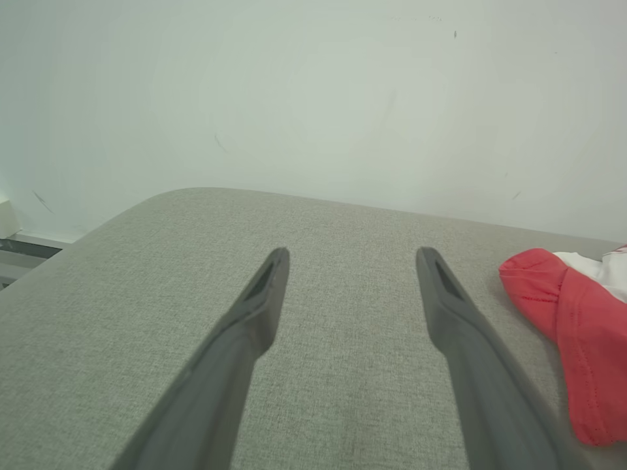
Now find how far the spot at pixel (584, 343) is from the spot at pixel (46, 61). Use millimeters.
918 mm
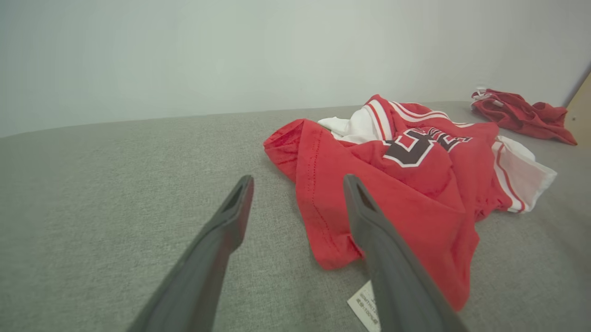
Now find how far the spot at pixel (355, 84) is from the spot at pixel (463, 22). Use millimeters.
351 mm
